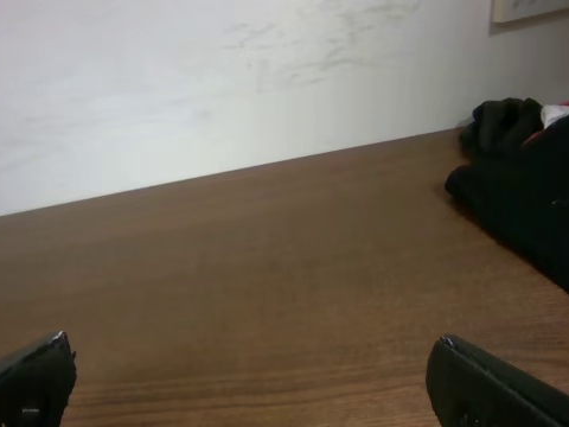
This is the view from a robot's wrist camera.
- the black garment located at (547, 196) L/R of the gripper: right
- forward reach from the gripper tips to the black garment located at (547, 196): 0.264 m
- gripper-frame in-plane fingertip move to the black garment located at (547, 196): right: 0.279 m / down: 0.065 m
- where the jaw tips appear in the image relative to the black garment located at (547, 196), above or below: below
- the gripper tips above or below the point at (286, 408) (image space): above
